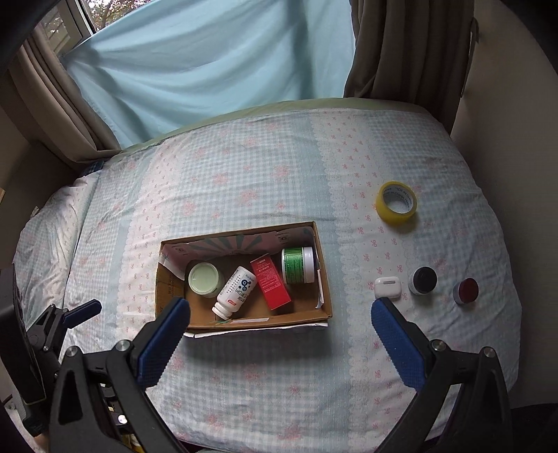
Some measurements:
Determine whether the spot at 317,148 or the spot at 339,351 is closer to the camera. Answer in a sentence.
Between the spot at 317,148 and the spot at 339,351, the one closer to the camera is the spot at 339,351.
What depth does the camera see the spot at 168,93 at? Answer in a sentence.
The depth of the spot at 168,93 is 75.1 cm.
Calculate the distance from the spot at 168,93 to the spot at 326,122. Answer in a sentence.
The distance from the spot at 168,93 to the spot at 326,122 is 77.7 cm.
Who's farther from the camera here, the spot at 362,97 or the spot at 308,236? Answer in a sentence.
Between the spot at 362,97 and the spot at 308,236, the greater distance from the camera belongs to the spot at 362,97.
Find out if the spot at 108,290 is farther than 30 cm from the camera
Yes
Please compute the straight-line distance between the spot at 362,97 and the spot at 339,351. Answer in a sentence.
As the crow flies, the spot at 362,97 to the spot at 339,351 is 86.3 cm.
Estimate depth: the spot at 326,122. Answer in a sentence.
The z-distance from the camera to the spot at 326,122 is 59.6 cm.
